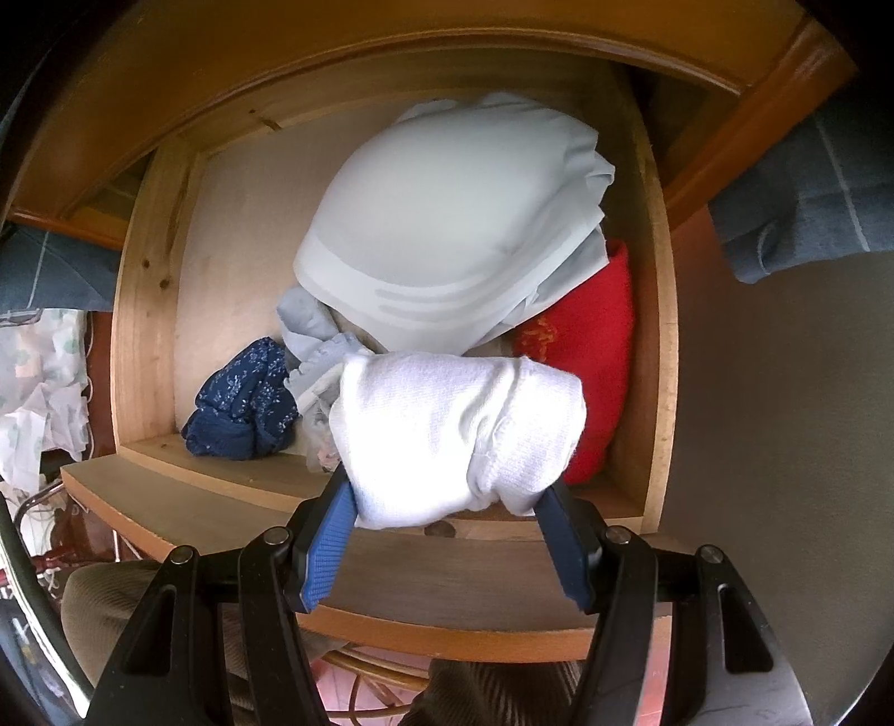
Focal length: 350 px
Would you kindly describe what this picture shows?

A gripper with blue-padded jaws holds a rolled white cloth over an open wooden drawer that contains a large folded white item, a red cloth, a patterned navy cloth and some other pale fabric.

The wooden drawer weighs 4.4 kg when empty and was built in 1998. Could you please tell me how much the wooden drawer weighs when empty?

The wooden drawer weighs 4.4 kg when empty.

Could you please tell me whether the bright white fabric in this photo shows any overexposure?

Yes, parts of the bright white fabric look washed out and have lost some detail.

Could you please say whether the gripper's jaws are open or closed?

The jaws are closed around an item, held apart by its width.

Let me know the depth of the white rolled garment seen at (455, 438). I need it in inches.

3.5 inches

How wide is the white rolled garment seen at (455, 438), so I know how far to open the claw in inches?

1.7 inches

